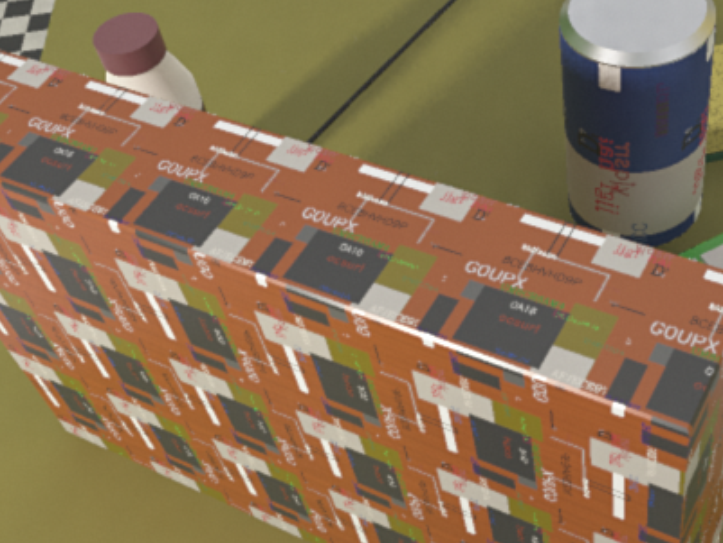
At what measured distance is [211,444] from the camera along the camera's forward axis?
443mm

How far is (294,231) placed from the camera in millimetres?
324

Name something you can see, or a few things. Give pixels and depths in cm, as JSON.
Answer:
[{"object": "can", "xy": [637, 101], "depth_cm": 46.6}, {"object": "box", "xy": [345, 347], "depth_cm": 32.0}]

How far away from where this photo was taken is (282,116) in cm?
65.1

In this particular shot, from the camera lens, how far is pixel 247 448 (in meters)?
0.425

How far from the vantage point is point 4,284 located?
427mm

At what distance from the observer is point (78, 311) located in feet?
1.340

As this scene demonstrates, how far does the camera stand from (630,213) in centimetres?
51.8
